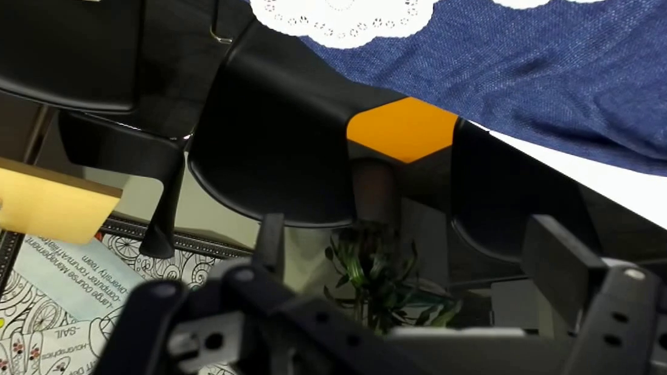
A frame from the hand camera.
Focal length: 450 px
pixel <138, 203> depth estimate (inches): 72.2
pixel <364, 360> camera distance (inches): 3.1
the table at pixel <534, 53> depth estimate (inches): 21.8
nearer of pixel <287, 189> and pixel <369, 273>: pixel <287, 189>
